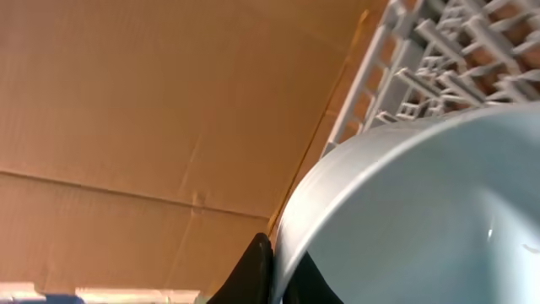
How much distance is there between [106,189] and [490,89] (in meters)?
0.554

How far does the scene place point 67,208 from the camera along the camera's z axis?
1.442 feet

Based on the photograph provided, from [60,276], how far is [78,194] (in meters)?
0.163

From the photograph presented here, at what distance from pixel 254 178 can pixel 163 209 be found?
182mm

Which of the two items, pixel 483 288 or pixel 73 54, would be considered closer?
pixel 483 288

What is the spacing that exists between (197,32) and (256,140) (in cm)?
21.2

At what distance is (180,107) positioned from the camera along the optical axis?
17.92 inches

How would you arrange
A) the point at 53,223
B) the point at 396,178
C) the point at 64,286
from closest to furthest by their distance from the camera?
the point at 396,178 < the point at 53,223 < the point at 64,286

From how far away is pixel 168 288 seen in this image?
1.862 feet

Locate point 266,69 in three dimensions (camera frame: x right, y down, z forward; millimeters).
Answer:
(-10, -148, 491)

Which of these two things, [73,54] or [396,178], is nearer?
[396,178]

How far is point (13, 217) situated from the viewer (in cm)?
41.5

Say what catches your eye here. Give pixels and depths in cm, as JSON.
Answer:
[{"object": "light blue bowl", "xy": [421, 220], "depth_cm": 11.8}]

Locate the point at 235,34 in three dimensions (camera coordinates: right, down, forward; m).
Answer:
(-0.060, -0.195, 0.450)

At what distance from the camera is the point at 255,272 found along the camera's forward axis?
0.067 m

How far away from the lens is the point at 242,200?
0.565m

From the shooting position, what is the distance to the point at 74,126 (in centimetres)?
40.4

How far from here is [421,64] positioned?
37.0 centimetres
